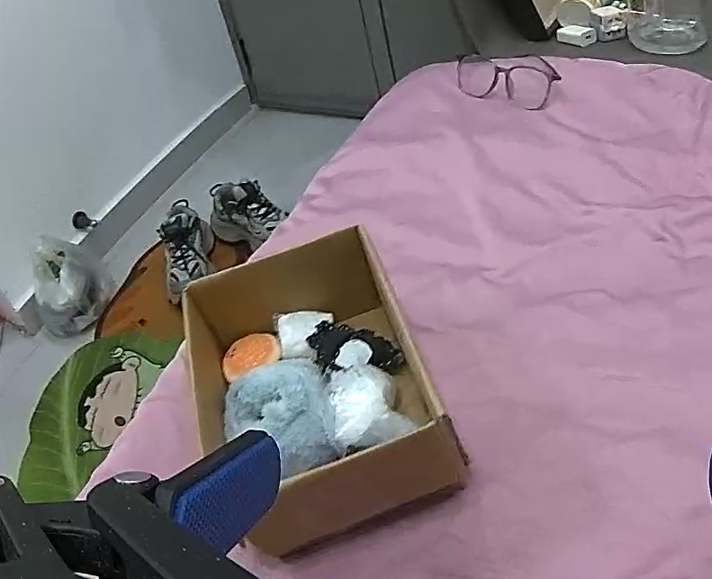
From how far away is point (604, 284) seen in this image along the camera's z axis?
0.538m

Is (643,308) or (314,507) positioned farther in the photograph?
(643,308)

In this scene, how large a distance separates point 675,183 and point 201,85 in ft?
4.770

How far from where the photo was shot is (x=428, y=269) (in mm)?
609

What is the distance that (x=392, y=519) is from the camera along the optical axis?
44.9 centimetres

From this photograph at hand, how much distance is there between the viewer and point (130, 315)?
4.577 ft

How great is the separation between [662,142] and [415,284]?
1.012 feet

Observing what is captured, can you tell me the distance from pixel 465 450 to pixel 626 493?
120mm

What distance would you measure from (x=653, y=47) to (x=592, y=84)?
7.97 inches

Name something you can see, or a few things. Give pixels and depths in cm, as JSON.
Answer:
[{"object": "orange round plush", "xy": [251, 352], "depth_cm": 54.1}, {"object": "cardboard box", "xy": [372, 491], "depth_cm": 41.3}, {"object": "fluffy blue-grey plush", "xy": [278, 402], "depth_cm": 46.2}, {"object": "pink bed sheet", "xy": [698, 266], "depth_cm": 51.8}]

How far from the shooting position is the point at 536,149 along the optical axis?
0.679 metres

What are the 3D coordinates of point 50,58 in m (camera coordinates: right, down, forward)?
(-0.712, -0.503, 1.349)

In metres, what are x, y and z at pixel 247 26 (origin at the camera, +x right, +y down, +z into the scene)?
(-0.321, -0.715, 1.749)

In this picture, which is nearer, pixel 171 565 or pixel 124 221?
pixel 171 565

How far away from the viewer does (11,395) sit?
1329mm

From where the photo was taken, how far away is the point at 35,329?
1.444m

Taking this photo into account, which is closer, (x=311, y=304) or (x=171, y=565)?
(x=171, y=565)

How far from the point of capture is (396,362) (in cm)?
53.3
